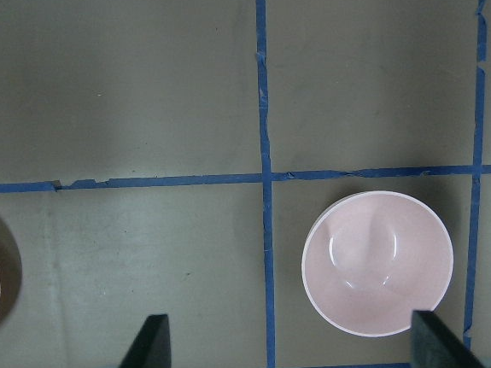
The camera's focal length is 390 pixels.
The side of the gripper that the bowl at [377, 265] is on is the right.
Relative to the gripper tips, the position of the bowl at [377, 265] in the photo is higher.
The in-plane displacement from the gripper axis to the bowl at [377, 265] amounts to 125 millimetres to the right and 69 millimetres down.
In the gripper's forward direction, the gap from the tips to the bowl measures 291 millimetres.
